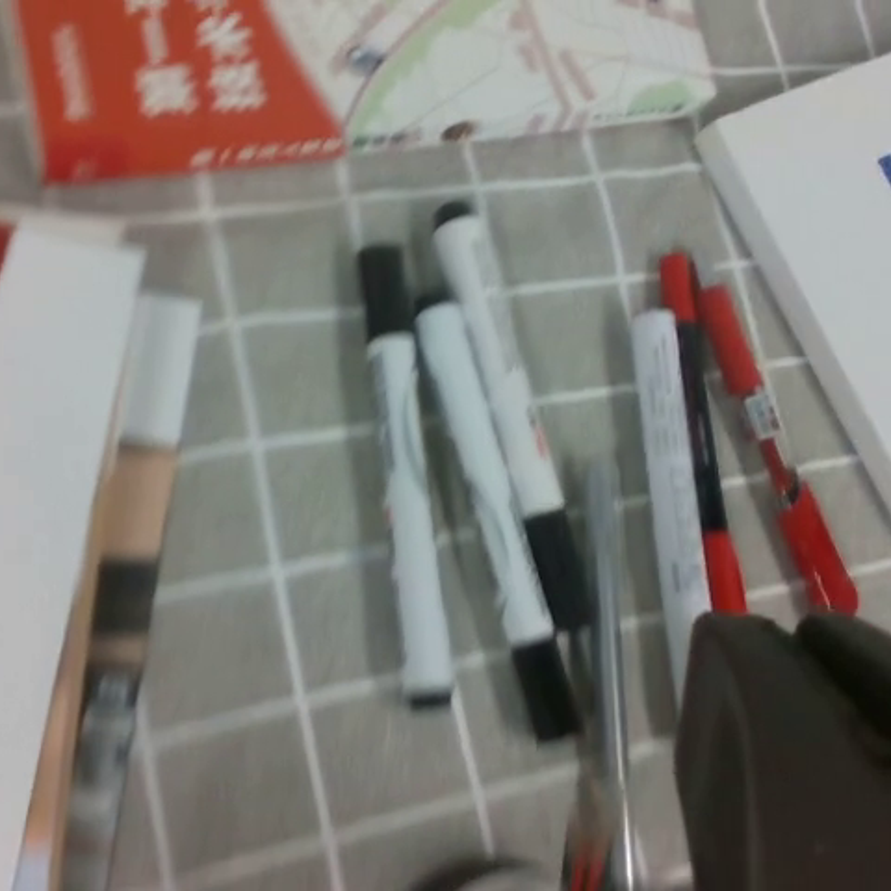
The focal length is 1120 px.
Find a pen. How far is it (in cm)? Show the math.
Location: (427, 676)
Endpoints: (382, 245), (430, 706)
Span in the image = sqrt((430 - 382)**2 + (706 - 245)**2) = 463 px
Real span ~ 14.6 cm
Depth = focal length * real span / span in the image = 1120 * 14.6 / 463 = 35.3 cm
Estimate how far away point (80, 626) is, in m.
0.306
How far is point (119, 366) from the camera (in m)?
0.322
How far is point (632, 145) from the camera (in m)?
0.415
